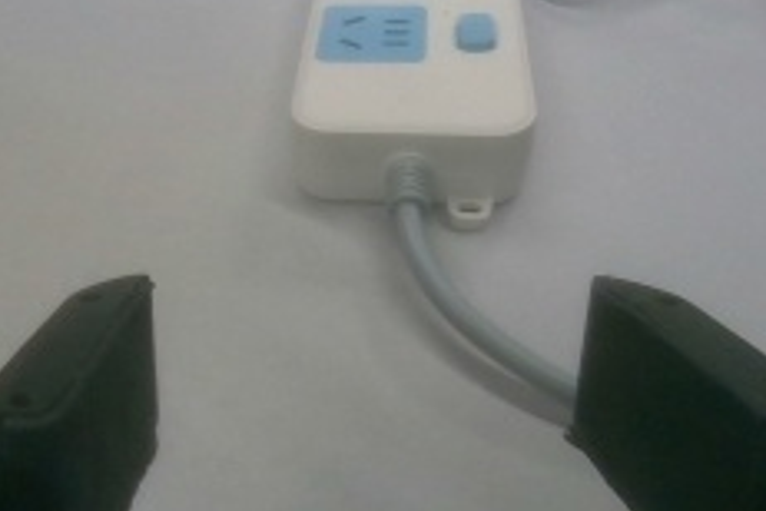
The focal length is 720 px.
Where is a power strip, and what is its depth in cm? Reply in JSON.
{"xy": [416, 34], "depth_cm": 23.1}
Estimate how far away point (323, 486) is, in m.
0.17
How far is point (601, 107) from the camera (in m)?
0.25
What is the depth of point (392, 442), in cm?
17.1
